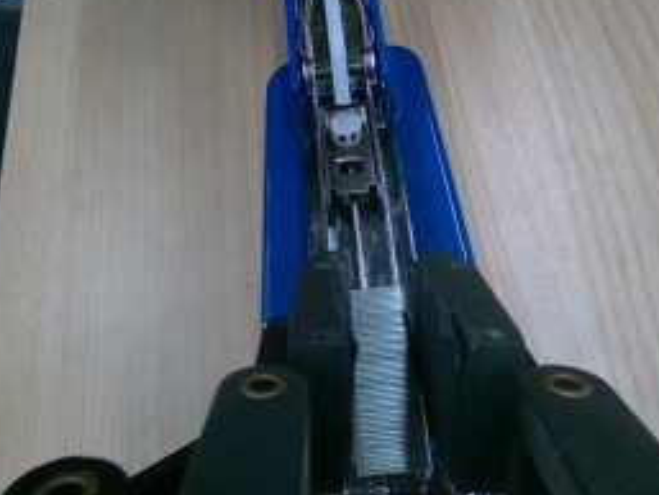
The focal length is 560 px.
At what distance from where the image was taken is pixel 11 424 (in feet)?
0.504

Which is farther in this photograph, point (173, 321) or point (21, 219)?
point (21, 219)

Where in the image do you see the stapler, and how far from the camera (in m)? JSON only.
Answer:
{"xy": [429, 119], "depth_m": 0.161}

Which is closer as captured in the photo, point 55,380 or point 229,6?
point 55,380

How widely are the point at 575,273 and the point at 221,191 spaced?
105mm

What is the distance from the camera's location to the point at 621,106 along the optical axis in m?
0.165

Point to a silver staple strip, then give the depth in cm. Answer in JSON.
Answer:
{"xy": [380, 378], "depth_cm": 9.3}

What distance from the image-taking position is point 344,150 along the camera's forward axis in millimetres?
135

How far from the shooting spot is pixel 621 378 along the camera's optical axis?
134mm

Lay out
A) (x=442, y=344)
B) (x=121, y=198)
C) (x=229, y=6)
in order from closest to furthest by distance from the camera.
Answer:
(x=442, y=344)
(x=121, y=198)
(x=229, y=6)

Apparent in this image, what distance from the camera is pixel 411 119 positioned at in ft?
0.527

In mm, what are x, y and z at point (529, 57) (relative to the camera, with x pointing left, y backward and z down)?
(-63, -177, -60)

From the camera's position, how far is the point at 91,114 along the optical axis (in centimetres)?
19.5

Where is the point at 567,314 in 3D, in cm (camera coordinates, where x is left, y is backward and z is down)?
(-6.2, -14.2, 1.7)

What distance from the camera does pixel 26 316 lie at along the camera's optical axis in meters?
0.167

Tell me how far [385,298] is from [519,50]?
11.9 cm

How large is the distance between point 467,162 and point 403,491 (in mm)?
102

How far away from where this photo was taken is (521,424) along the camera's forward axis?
68 mm

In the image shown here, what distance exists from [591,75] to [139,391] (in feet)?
0.531
